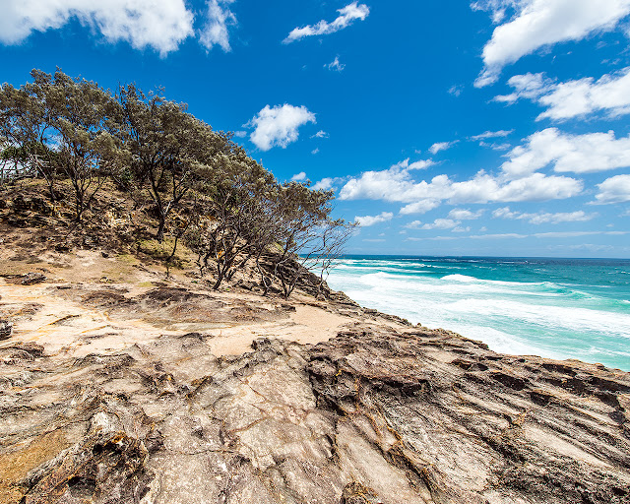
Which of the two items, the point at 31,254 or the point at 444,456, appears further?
the point at 31,254

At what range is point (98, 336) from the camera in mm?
6273

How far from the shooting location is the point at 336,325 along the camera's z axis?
32.2 feet

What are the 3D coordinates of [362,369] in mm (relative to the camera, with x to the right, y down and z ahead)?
(961, 2368, 5426)

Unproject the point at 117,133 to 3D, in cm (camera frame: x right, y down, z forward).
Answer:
(-1286, -773, 1756)

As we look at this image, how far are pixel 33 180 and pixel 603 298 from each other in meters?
51.9

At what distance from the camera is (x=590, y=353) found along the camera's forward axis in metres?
12.5

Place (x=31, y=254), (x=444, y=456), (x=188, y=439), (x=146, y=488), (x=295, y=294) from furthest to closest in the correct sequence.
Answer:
(x=295, y=294) > (x=31, y=254) > (x=444, y=456) > (x=188, y=439) > (x=146, y=488)

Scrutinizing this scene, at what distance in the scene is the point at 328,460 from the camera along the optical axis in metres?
3.40

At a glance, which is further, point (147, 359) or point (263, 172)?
point (263, 172)

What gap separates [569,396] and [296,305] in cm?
953

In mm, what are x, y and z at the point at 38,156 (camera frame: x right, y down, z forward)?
(-17765, -6175, 17344)

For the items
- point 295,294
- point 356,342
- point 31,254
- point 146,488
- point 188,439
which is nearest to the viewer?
point 146,488

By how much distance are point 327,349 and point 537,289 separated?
38.4 metres

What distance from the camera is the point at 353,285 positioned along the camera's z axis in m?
35.3

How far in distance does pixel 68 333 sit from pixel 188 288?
20.4 feet

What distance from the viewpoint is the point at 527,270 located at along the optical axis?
66.9m

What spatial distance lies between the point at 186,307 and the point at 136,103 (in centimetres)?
1598

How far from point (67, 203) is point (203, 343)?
18678mm

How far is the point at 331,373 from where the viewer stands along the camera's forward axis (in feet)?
17.2

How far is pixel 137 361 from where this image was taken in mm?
5043

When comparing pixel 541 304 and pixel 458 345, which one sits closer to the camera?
pixel 458 345

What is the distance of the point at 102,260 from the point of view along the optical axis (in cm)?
1530
